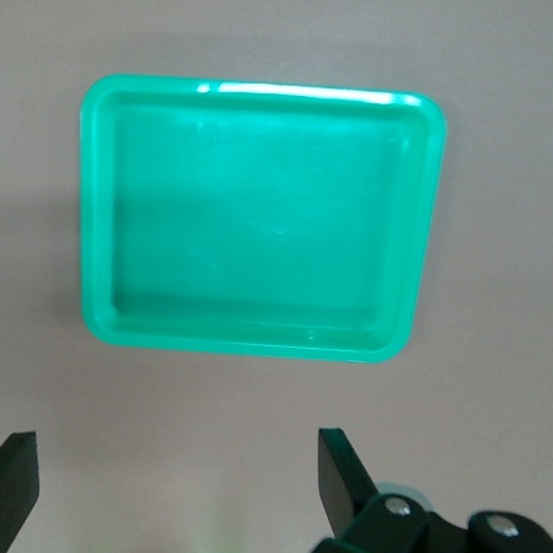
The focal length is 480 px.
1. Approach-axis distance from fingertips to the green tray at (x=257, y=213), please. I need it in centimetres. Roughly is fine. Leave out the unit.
32
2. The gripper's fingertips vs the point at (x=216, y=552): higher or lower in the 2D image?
higher
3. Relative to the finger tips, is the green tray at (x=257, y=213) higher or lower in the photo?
higher
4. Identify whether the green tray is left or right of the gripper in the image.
right
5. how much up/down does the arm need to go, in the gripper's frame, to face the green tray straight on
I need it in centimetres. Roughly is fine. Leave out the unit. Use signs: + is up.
7
